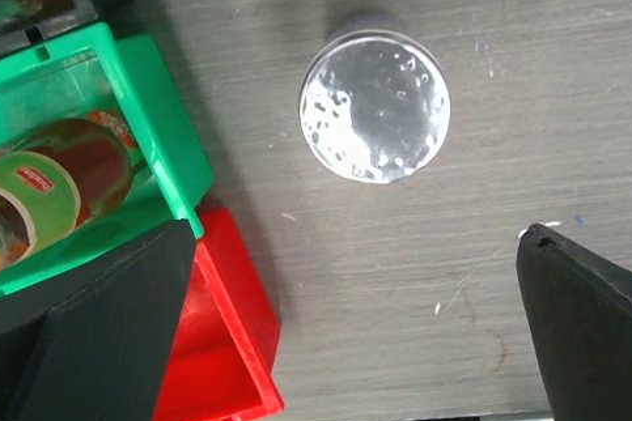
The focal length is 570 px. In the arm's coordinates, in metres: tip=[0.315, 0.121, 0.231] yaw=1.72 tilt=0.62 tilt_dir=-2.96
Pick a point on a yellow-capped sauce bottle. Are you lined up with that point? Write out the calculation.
Yellow-capped sauce bottle: pixel (56, 182)
Spot straight below the gripper: (356, 164)
Offset right in the image ≈ -0.122 m
Offset up in the image ≈ -0.011 m
Image right, in the arm's axes = (cos(yaw), sin(yaw)) = (cos(1.72), sin(1.72)) = (-0.149, 0.989)
Image up, in the arm's axes = (-sin(yaw), cos(yaw)) = (-0.989, -0.149)
Move = offset right * image right + offset up * image up = -0.122 * (-0.149, 0.989) + (-0.011) * (-0.989, -0.149) = (0.029, -0.119) m
New position = tip + move = (0.315, 0.121) + (0.029, -0.119) = (0.344, 0.002) m
Length of the move = sqrt(0.029^2 + (-0.119)^2) = 0.122 m
Lined up (within 0.02 m)? 0.122 >= 0.02, so no
